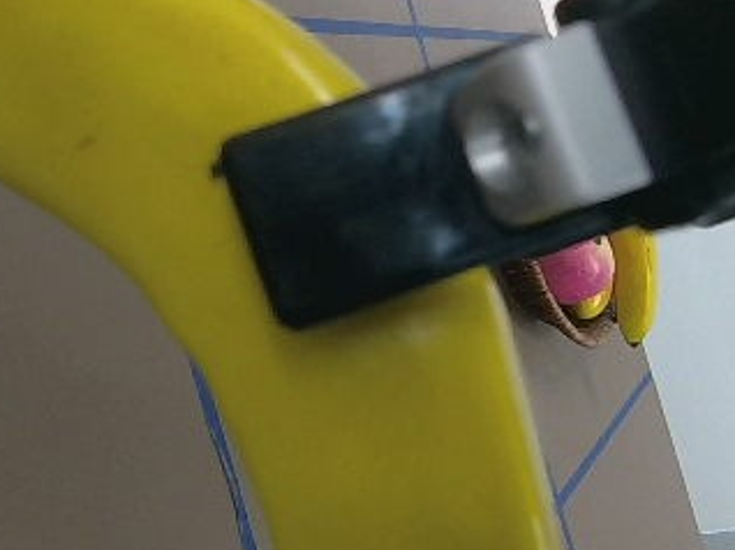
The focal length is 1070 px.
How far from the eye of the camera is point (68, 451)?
433 mm

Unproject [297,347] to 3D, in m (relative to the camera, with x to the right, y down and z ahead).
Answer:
(-0.009, 0.009, 0.139)

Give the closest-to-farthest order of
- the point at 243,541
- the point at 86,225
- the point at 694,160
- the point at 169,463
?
the point at 694,160
the point at 86,225
the point at 169,463
the point at 243,541

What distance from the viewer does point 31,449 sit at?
417mm

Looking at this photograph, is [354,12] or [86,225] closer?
[86,225]

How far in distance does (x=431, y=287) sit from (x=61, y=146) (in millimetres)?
52

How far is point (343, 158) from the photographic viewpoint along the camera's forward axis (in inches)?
4.90

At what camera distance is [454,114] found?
12.3cm

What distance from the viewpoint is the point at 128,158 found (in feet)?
0.444

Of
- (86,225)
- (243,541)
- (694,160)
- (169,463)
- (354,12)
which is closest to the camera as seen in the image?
(694,160)

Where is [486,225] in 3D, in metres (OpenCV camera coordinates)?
(0.014, -0.006, 0.126)

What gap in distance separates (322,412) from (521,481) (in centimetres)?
2.7

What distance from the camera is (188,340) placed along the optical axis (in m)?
0.141

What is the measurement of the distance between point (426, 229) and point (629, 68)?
0.030m

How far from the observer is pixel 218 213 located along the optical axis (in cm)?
13.4

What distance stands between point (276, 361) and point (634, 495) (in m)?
0.984

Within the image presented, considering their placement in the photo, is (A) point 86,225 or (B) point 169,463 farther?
(B) point 169,463

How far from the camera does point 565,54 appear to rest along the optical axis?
12.2cm

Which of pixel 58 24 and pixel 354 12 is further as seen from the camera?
pixel 354 12

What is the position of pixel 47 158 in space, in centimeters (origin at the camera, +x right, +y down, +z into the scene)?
(-4.2, -1.5, 14.1)

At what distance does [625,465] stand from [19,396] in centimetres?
75.7

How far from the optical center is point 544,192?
0.404ft
